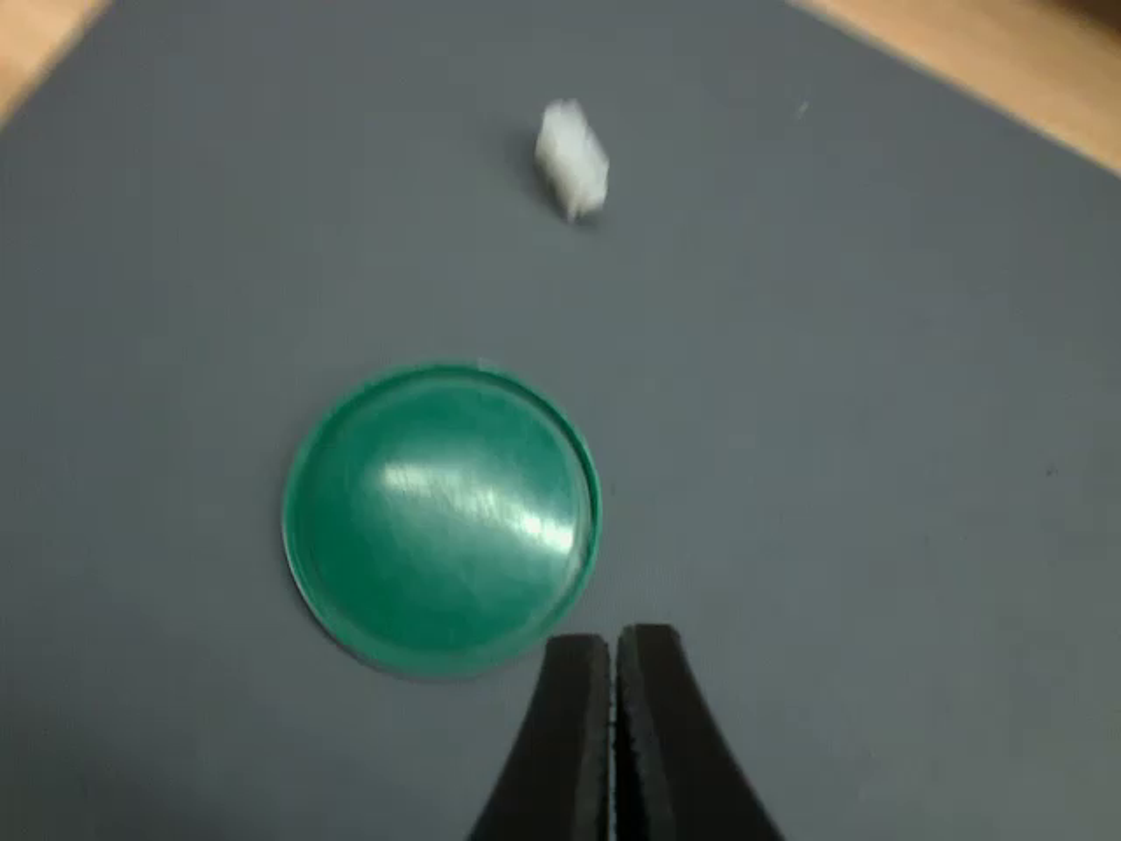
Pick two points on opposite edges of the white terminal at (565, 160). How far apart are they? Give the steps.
Actual size ≈ 1.9 cm
Edge pixels: (545, 172), (597, 144)
Size in pixels = √((597 - 545)² + (172 - 144)²) = 59 px
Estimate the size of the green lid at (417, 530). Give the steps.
Actual size ≈ 9.0 cm
Edge pixels: (300, 589), (585, 447)
Size in pixels = √((585 - 300)² + (589 - 447)²) = 318 px
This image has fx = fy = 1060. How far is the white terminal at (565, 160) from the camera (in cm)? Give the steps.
Distance from the camera = focal length · actual size / size in pixels = 1060 · 1.9 / 59 = 34.1 cm
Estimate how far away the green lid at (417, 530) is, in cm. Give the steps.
Distance from the camera = focal length · actual size / size in pixels = 1060 · 9.0 / 318 = 30.0 cm
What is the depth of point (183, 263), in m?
0.321
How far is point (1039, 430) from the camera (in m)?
0.324
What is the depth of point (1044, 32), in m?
0.365
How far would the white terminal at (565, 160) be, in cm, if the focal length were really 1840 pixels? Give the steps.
Distance from the camera = focal length · actual size / size in pixels = 1840 · 1.9 / 59 = 59.3 cm
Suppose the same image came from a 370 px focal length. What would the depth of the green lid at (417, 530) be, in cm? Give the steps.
Distance from the camera = focal length · actual size / size in pixels = 370 · 9.0 / 318 = 10.5 cm
